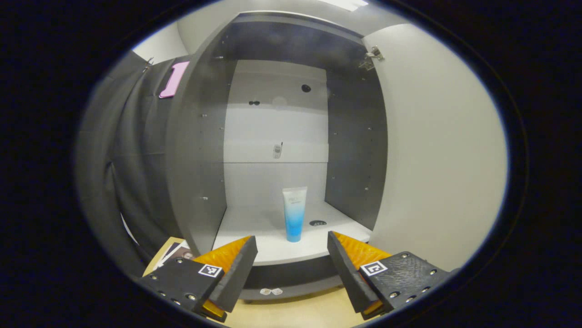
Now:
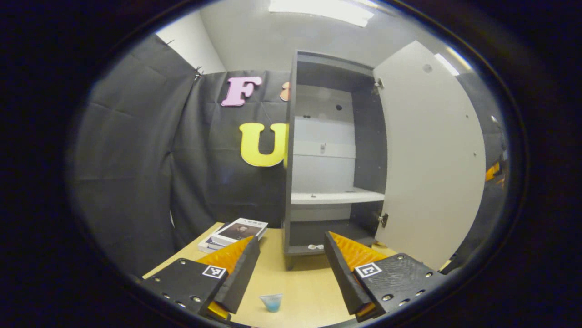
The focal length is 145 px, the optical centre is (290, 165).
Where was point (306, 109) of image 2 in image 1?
[253, 91]
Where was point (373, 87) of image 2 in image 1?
[363, 58]
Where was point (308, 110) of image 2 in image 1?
[257, 94]
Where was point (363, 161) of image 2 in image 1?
[339, 171]
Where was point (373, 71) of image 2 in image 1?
[363, 39]
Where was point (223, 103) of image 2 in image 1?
[161, 94]
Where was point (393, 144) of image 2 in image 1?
[401, 159]
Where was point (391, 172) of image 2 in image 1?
[388, 207]
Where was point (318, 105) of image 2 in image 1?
[273, 84]
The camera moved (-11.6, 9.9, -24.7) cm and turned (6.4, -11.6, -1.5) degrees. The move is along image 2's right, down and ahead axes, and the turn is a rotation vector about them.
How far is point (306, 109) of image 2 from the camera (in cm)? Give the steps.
Match in image 1: (253, 91)
Lens distortion: too large to triangulate
Estimated depth ≈ 74.5 cm
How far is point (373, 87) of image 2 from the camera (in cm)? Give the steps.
Match in image 1: (363, 58)
Lens distortion: too large to triangulate
Estimated depth ≈ 50.6 cm
